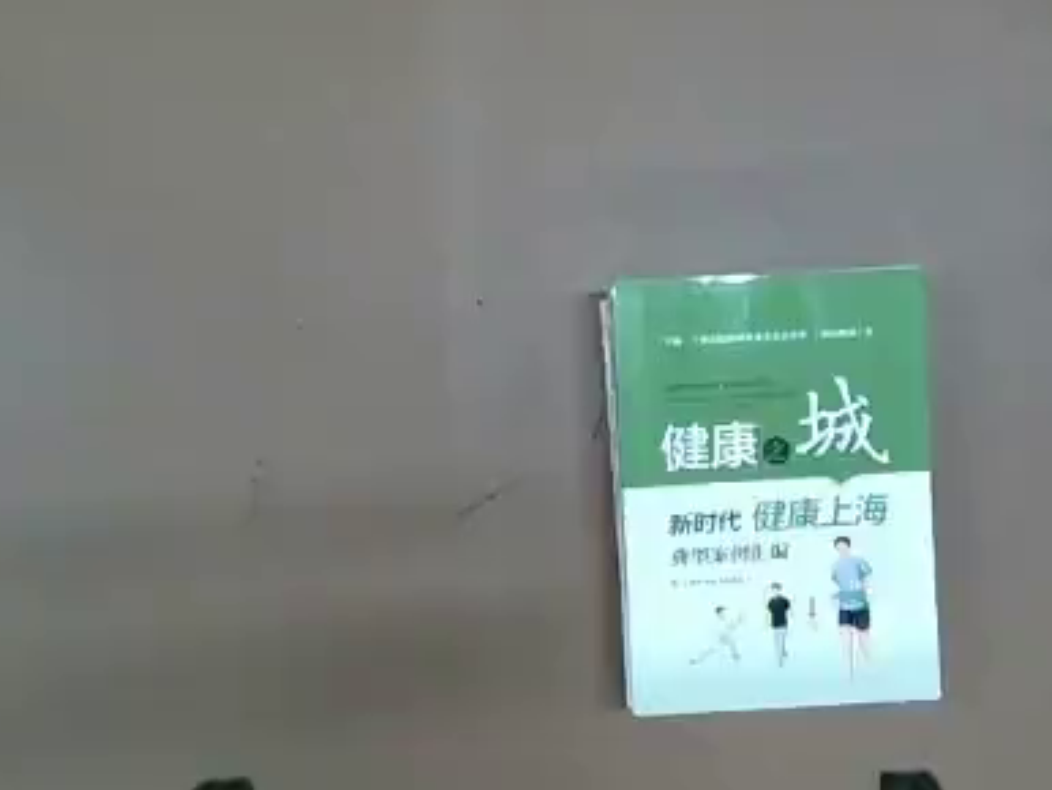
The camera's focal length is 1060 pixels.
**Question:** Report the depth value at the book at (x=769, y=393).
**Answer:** 22.6 inches

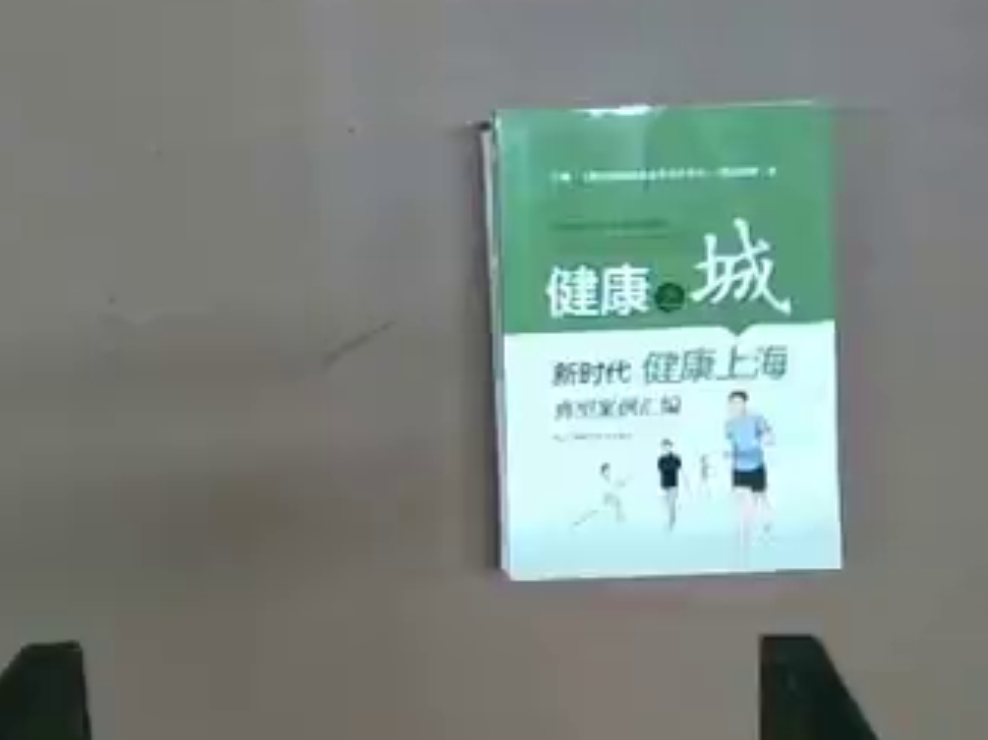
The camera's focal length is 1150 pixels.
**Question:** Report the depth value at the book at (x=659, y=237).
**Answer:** 22.7 inches

